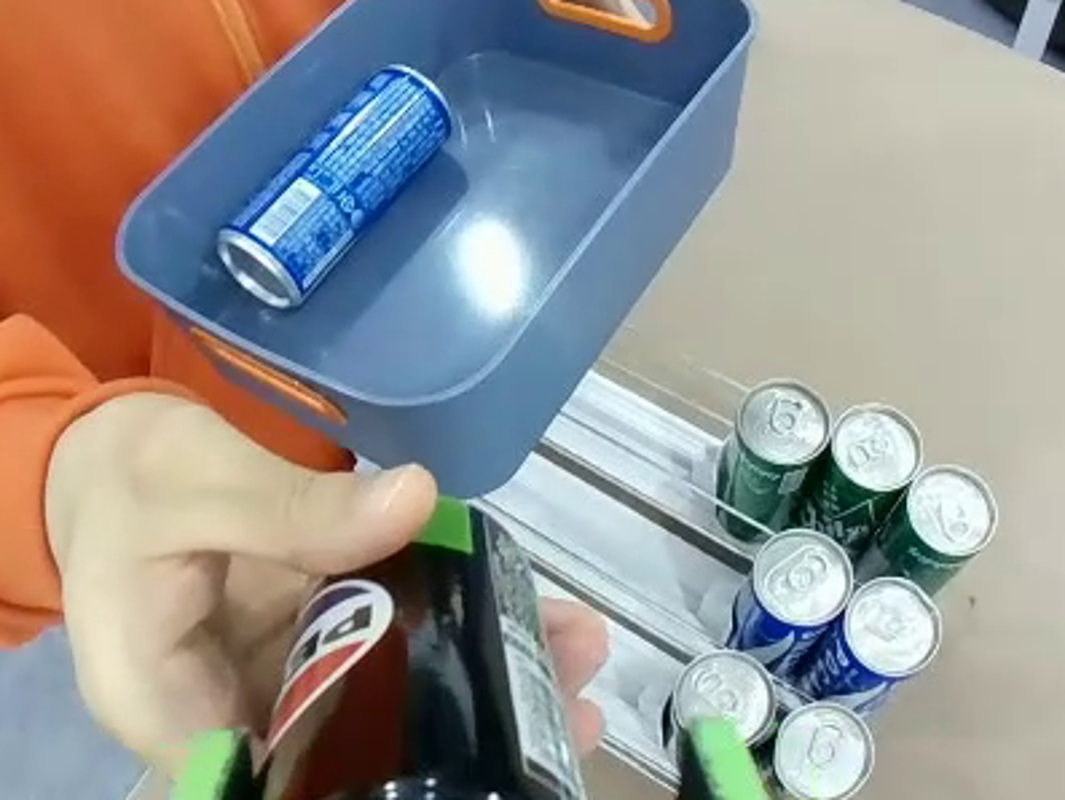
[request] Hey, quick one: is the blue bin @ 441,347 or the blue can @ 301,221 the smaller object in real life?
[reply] blue can
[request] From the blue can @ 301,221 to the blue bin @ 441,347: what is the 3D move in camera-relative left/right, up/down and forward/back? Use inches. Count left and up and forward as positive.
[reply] (-2.5, -2.3, 0.8)
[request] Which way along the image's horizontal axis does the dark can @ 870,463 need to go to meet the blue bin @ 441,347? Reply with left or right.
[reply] left
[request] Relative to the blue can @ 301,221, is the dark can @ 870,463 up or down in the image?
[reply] down
